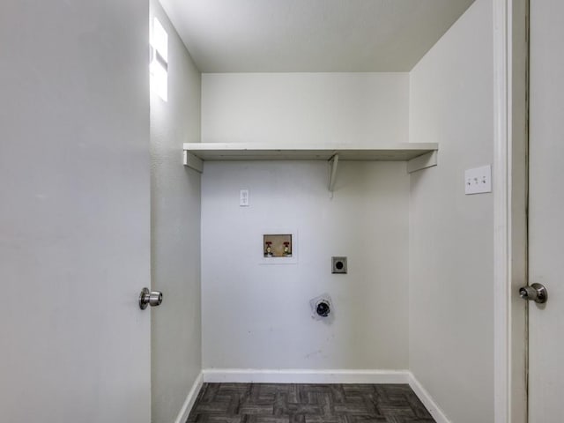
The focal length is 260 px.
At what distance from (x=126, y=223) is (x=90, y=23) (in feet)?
1.51

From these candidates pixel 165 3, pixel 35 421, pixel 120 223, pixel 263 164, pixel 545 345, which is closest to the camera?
pixel 35 421

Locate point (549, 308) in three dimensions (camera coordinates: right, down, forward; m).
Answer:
(0.86, 0.31, 0.83)

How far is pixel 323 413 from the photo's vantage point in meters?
1.56

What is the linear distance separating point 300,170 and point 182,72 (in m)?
0.95

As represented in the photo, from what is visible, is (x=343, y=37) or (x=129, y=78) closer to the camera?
(x=129, y=78)

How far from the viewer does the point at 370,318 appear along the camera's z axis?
1.86 metres

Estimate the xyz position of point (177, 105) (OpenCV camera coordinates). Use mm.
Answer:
(-584, -594, 1447)

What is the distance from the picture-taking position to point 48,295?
1.52 ft

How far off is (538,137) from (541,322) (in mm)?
614

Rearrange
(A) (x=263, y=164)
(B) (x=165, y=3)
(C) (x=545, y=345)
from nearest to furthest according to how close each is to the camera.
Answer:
(C) (x=545, y=345) → (B) (x=165, y=3) → (A) (x=263, y=164)

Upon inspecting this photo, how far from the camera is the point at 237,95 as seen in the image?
186 centimetres

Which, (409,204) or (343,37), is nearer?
(343,37)

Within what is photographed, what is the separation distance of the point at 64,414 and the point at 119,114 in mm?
659

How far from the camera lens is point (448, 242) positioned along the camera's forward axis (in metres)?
1.41

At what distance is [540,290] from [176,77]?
1.85m

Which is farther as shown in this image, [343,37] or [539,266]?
[343,37]

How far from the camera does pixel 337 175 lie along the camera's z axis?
1862 millimetres

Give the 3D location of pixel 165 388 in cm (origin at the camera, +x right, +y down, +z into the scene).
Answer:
(-57, 87, 127)

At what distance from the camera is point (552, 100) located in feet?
2.72

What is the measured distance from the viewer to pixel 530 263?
897mm

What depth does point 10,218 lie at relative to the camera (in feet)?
1.31

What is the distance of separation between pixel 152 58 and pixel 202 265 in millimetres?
1287
